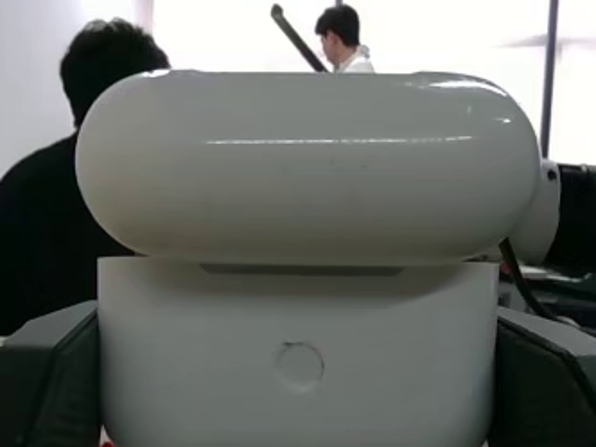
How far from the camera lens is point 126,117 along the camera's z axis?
0.08 meters

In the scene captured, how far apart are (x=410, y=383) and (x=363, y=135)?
0.099 ft

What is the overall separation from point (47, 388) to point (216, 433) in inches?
0.91

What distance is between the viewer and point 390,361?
0.280 feet

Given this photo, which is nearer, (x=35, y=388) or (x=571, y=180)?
(x=35, y=388)

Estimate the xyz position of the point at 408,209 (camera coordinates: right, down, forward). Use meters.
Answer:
(0.012, -0.001, 0.078)

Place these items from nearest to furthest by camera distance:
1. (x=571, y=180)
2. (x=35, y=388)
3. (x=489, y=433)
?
(x=35, y=388) < (x=489, y=433) < (x=571, y=180)

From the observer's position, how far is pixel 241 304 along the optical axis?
8.6 centimetres

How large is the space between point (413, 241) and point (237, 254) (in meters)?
0.02

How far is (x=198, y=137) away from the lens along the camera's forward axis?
0.255 ft

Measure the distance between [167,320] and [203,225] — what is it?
15 mm

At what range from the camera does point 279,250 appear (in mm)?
81

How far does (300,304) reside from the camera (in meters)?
0.09

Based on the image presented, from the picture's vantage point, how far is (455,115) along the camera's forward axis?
8.0 centimetres

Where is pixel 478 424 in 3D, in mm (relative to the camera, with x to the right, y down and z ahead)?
(22, 25, 87)

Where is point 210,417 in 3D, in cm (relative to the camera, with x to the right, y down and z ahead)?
(-1.1, 2.4, 8.5)

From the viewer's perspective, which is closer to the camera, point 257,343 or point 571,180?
point 257,343

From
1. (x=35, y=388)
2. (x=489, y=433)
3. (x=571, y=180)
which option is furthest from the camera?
(x=571, y=180)

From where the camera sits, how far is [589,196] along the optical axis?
0.37 metres

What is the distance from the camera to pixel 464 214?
7.9 cm

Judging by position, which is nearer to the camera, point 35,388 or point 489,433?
point 35,388
